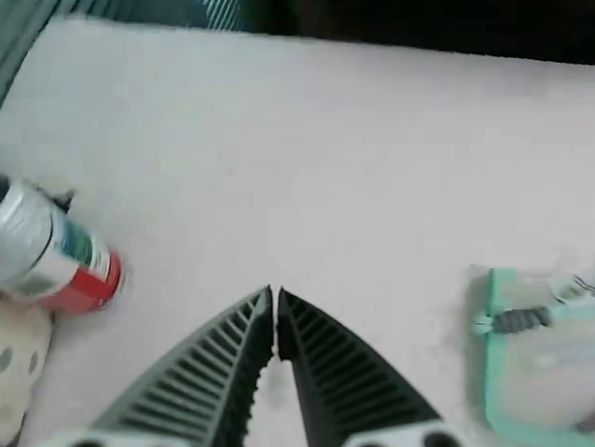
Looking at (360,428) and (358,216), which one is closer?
(360,428)

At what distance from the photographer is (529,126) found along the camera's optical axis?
0.387 metres

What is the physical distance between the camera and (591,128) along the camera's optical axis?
382mm

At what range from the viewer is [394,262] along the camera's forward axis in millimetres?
366

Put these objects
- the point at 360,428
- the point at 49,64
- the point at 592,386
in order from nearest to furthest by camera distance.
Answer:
the point at 360,428 < the point at 592,386 < the point at 49,64

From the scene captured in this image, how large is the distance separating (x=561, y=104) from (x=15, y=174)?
0.502m

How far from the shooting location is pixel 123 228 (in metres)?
0.389

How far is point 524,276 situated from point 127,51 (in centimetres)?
42.3

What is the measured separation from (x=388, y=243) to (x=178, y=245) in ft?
0.596

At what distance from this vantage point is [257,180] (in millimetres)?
397

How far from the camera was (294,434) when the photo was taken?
12.84 inches

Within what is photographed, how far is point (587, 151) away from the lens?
1.234ft

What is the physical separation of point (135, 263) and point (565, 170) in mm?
373

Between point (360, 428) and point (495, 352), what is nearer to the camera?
point (360, 428)

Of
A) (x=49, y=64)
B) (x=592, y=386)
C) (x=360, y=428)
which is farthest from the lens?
(x=49, y=64)

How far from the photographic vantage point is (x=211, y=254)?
1.243ft

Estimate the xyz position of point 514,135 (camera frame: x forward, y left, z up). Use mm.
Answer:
(387, -189, 76)

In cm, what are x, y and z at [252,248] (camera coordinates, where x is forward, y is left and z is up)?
(37.9, 3.9, -2.1)

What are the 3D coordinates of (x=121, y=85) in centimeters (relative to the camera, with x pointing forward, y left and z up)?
(43.4, 17.6, 13.7)

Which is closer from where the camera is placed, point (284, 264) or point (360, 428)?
point (360, 428)

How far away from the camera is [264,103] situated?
41.7cm

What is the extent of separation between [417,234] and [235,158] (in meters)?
0.177

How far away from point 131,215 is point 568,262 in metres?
0.367
